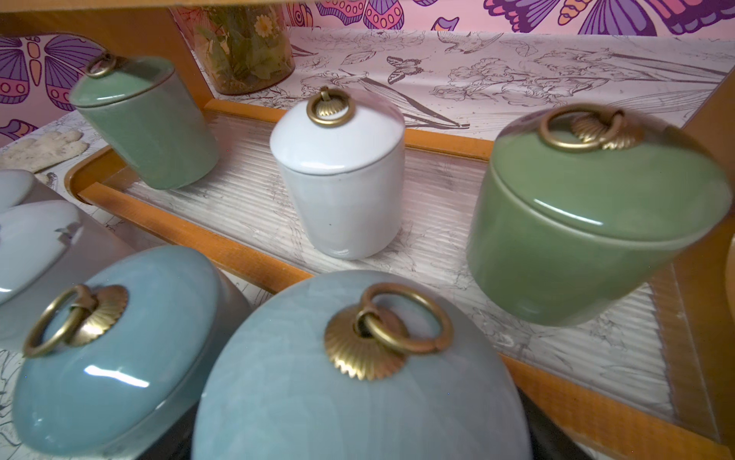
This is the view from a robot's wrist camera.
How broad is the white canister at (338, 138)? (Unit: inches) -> The white canister at (338, 138): about 2.7 inches.
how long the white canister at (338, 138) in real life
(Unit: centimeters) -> 9.6 centimeters or so.
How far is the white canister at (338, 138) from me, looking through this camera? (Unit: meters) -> Roughly 0.124 meters from the viewpoint.
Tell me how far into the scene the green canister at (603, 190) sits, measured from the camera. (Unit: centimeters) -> Depth: 8.7 centimeters.
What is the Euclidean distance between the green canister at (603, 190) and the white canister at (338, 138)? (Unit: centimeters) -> Around 10.4 centimeters, point to point.
